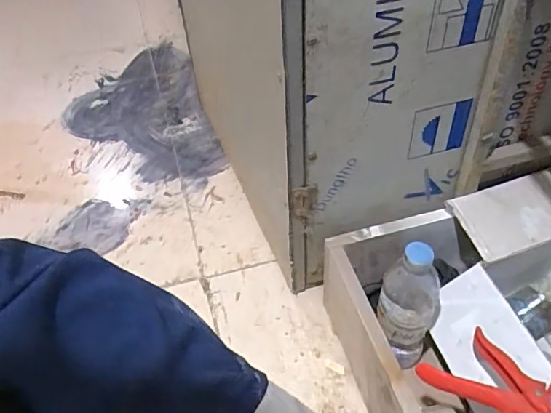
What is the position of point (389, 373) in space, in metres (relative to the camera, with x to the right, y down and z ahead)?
(0.116, 0.171, 0.517)

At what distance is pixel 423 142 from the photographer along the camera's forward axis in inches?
24.46

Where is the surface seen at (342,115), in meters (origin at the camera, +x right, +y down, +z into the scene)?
(0.073, -0.099, 0.552)

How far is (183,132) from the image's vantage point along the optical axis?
3.518 feet

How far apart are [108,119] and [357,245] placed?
2.287 ft

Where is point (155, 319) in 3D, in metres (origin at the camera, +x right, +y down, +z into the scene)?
(-0.071, 0.067, 0.299)

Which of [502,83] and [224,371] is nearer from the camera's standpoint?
[224,371]

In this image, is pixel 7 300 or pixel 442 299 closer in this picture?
pixel 7 300

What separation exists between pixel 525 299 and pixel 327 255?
264mm

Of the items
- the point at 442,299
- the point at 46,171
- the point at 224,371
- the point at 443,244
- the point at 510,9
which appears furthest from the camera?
the point at 46,171

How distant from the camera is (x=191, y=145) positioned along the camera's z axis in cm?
105.6

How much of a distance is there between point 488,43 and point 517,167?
226mm

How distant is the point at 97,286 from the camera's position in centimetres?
29.5

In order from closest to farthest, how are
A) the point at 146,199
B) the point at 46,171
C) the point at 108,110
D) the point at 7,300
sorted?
the point at 7,300 → the point at 146,199 → the point at 46,171 → the point at 108,110

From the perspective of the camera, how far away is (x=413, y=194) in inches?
27.08

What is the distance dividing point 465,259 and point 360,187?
21.5cm

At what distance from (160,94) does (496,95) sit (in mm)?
806

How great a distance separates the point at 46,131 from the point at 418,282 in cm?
87.5

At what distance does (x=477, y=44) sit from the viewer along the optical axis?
0.536 metres

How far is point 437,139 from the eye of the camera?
625 mm

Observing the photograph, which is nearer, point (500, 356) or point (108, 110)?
point (500, 356)

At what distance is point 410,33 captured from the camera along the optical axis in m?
0.506

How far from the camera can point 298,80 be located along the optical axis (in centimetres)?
51.5
